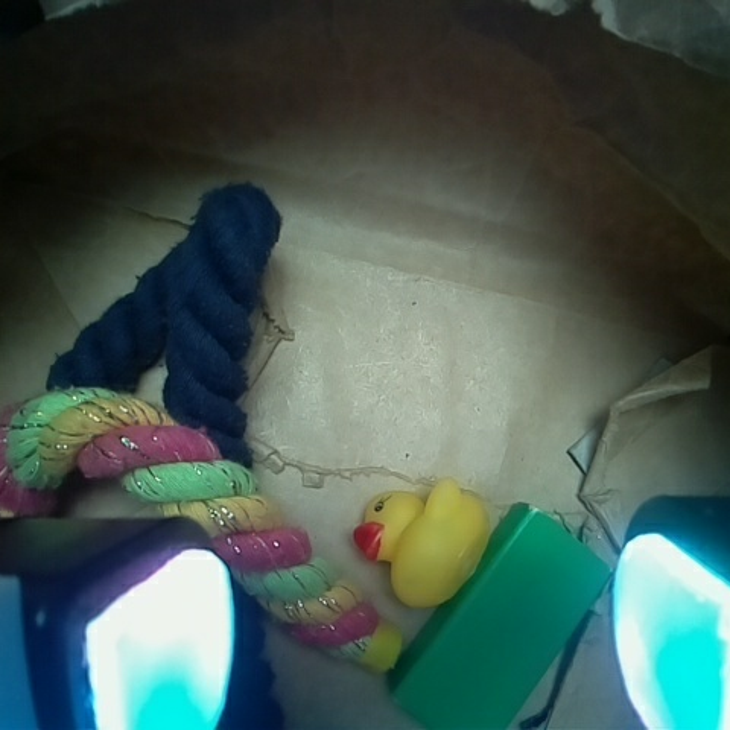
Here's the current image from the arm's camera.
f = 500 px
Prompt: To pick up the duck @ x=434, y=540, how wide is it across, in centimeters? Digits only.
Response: 2.8

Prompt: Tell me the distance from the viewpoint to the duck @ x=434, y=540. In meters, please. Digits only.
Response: 0.122

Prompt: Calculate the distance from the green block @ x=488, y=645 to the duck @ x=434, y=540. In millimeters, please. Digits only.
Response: 32

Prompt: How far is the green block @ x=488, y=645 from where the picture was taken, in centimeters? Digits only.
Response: 12.5

